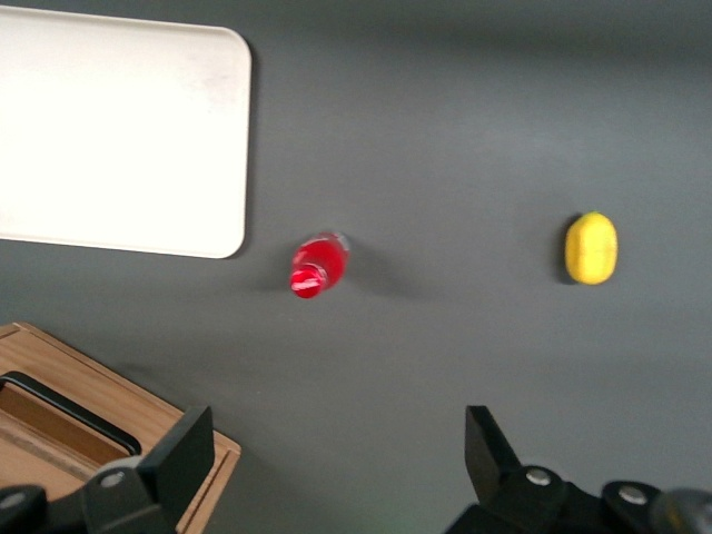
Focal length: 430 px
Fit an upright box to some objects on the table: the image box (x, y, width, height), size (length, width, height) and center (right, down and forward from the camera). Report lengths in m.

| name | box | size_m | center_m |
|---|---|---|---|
| red bottle | [290, 233, 59, 65] | [0.047, 0.040, 0.185] | [-0.032, -0.014, 0.449] |
| yellow lemon | [565, 211, 52, 74] | [0.081, 0.048, 0.048] | [0.278, -0.026, 0.512] |

